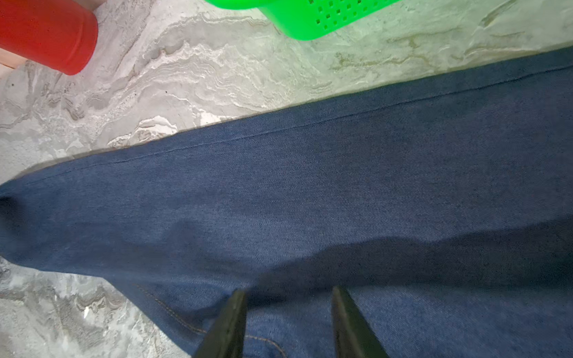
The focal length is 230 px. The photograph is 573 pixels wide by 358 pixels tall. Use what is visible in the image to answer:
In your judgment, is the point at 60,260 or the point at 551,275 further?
the point at 60,260

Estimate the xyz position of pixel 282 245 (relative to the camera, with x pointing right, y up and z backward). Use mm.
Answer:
(-4, -50, -190)

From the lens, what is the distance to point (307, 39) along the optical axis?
187mm

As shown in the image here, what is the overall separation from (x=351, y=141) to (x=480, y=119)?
80 mm

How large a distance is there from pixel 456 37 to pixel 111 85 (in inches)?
14.40

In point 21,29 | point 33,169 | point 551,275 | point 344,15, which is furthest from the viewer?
point 33,169

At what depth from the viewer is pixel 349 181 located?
0.176 meters

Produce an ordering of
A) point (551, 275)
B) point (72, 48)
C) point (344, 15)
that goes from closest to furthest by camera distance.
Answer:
point (551, 275) < point (344, 15) < point (72, 48)

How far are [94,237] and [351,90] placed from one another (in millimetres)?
320

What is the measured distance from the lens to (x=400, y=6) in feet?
0.567

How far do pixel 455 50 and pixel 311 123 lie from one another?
111 millimetres

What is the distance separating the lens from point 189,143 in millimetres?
235

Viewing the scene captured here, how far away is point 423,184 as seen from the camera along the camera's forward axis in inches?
6.19

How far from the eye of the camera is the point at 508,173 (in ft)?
0.445

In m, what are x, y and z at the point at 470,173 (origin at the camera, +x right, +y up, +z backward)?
(0.115, 0.004, -0.145)

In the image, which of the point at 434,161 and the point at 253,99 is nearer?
the point at 434,161

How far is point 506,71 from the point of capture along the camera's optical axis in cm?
14.3

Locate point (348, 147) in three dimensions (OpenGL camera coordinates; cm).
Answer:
(4.7, 2.3, -17.8)

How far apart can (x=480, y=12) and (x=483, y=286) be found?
16.7cm

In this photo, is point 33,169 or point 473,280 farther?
point 33,169

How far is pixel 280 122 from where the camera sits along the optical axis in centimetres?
20.0

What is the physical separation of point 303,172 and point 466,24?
0.150m

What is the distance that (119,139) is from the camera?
10.84 inches
